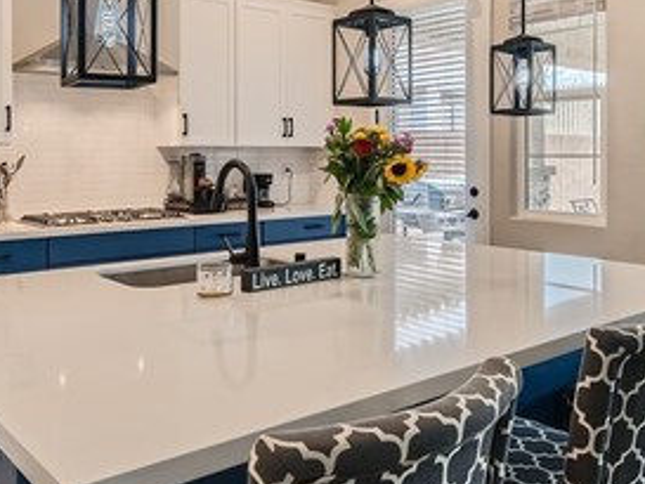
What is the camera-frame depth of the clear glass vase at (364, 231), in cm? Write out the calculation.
Opposite edges: (361, 195), (361, 277)
Physical size across the view ≈ 26.0 cm
Size in pixels = 277 - 195 = 82 px
Focal length ≈ 720 px
Depth = focal length * physical size / size in pixels = 720 * 26.0 / 82 = 228.3 cm
